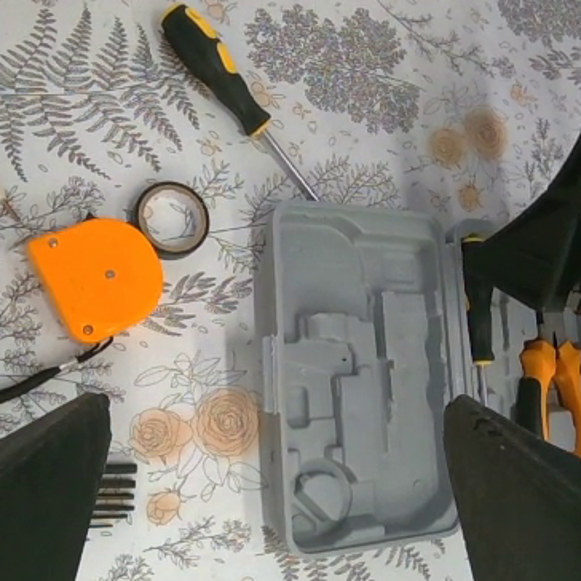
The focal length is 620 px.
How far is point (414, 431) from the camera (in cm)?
39.2
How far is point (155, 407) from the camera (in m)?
0.336
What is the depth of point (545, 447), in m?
0.109
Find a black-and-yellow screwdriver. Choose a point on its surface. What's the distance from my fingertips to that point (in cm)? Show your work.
Where the fingertips would meet: at (273, 410), depth ≈ 14.9 cm
Black-and-yellow screwdriver: at (195, 40), depth ≈ 34.6 cm
Forward = object depth − fingertip depth = 34.6 − 14.9 = 19.7 cm
Right of the fingertips ≈ -4.9 cm
Down from the fingertips ≈ -18.2 cm
Distance = √(forward² + right² + down²) = √(19.7² + (-4.9)² + (-18.2)²) = 27.3 cm
